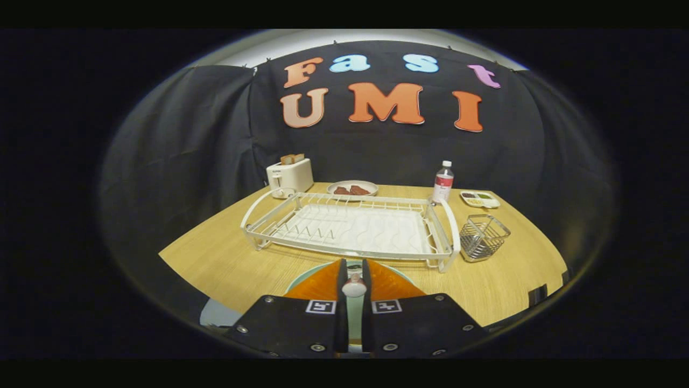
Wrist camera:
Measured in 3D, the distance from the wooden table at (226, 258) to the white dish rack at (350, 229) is 0.334 metres.
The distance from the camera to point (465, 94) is 0.554 metres.
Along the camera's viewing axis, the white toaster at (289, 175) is 0.635 metres out.
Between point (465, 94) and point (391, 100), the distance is 0.394 metres.
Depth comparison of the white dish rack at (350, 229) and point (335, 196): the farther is point (335, 196).
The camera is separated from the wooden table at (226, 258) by 0.328 metres.
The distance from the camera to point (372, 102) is 0.719 metres.
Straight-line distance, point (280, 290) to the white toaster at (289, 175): 0.484 metres.
